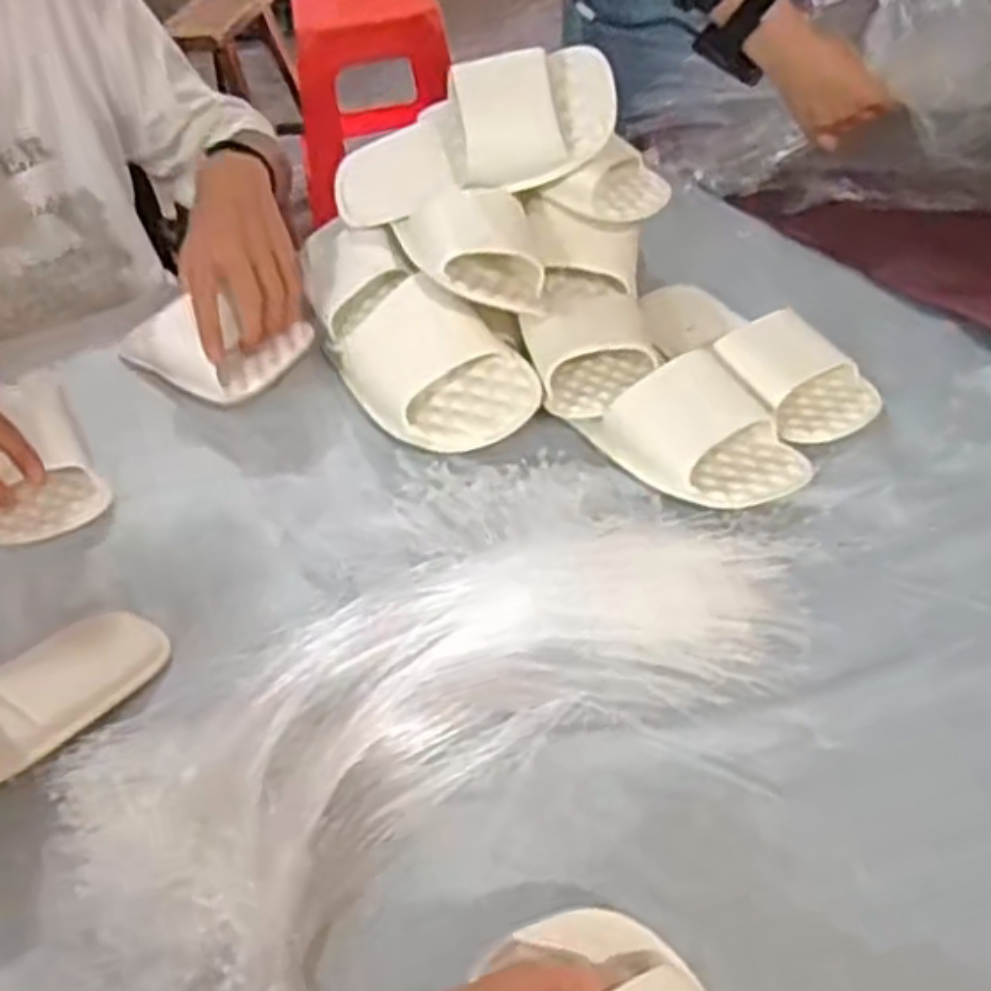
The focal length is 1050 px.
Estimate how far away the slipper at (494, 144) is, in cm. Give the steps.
Opposite edges: (337, 171), (617, 101)
Actual span across the line of sight ≈ 22.6 cm
Span in the image = √((617 - 337)² + (171 - 101)²) = 289 px
Distance = focal length · actual span / span in the image = 1050 · 22.6 / 289 = 82.1 cm
